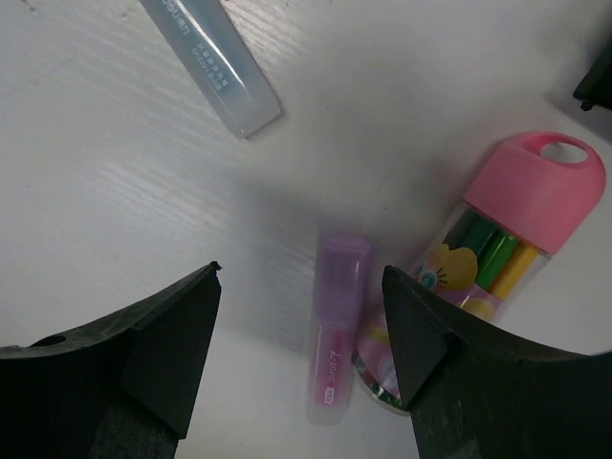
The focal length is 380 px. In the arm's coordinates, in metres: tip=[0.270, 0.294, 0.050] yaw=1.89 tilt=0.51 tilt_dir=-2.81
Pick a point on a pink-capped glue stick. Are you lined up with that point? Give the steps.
Pink-capped glue stick: at (345, 255)
Where the gripper would land: (303, 240)
Offset right in the image ≈ 0.020 m
Offset up in the image ≈ -0.001 m
Image right, in the arm's axes = (cos(yaw), sin(yaw)) = (cos(1.89), sin(1.89)) = (-0.314, 0.949)
Image up, in the arm's axes = (-sin(yaw), cos(yaw)) = (-0.949, -0.314)
Move = offset right · image right + offset up · image up = 0.020 · (-0.314, 0.949) + (-0.001) · (-0.949, -0.314) = (-0.005, 0.019) m
Goal = tip + move = (0.270, 0.294) + (-0.005, 0.019) = (0.265, 0.313) m
Length of the move = √((-0.005)² + 0.019²) = 0.01965 m
Lined up (within 0.02 m)? 0.01965 < 0.02, so yes
